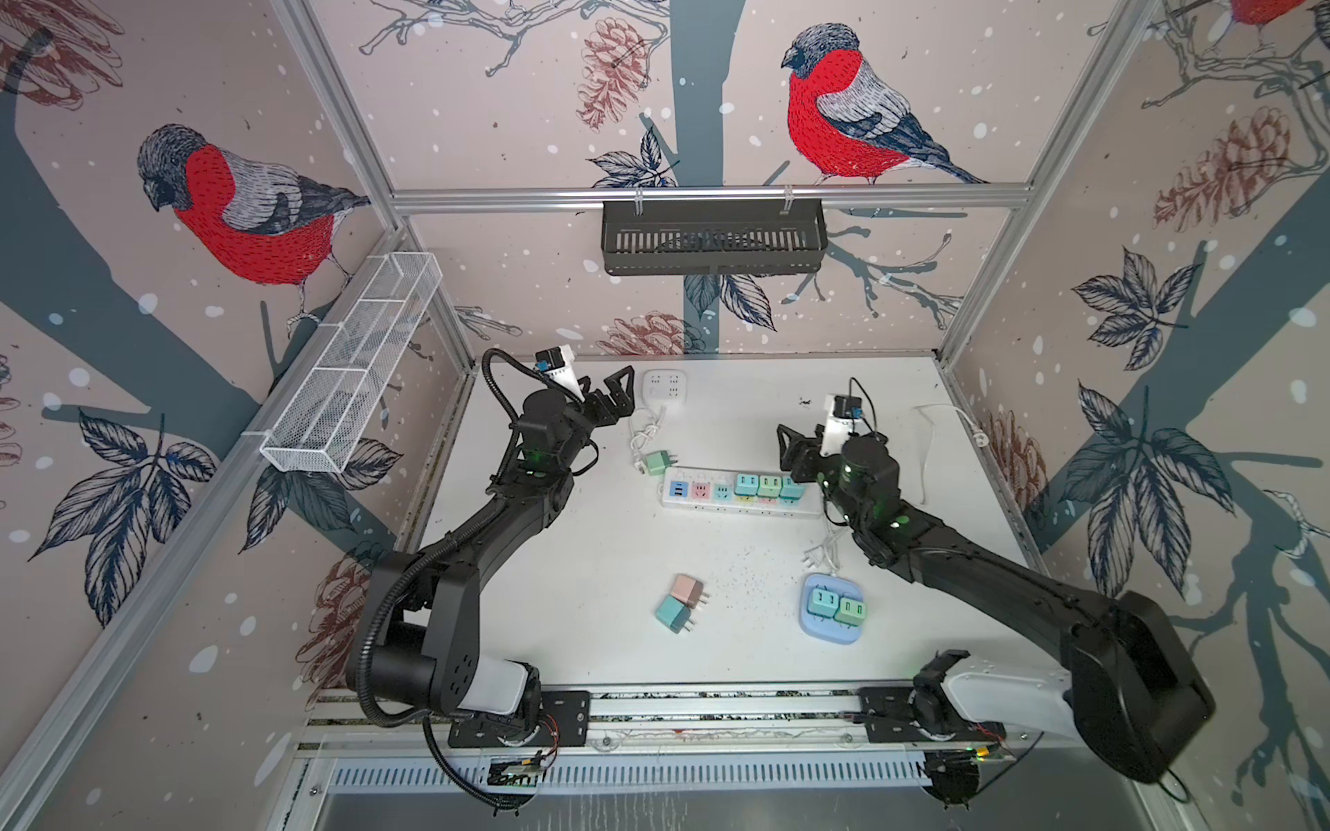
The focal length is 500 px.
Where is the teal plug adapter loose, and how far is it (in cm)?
(823, 602), 78.8 cm
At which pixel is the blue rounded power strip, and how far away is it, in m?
(828, 629), 0.806 m
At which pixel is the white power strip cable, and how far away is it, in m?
(979, 439), 1.108 m
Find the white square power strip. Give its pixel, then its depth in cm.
(666, 386), 114.7 cm
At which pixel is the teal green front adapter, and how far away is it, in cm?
(670, 611), 83.5 cm
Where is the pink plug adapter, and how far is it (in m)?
(687, 590), 0.858 m
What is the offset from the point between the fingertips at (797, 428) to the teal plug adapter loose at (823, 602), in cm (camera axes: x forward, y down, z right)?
-4.7, 27.1, 3.0
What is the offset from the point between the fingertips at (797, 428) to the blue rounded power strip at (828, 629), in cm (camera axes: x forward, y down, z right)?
-3.0, 32.0, 4.3
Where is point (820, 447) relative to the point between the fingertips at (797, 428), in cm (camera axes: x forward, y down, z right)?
-10.1, 2.2, 1.0
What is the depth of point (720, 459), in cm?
104.7
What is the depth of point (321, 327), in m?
0.782
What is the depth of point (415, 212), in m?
0.983
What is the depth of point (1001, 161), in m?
0.905
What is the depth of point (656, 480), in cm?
101.7
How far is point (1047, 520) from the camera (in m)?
0.936
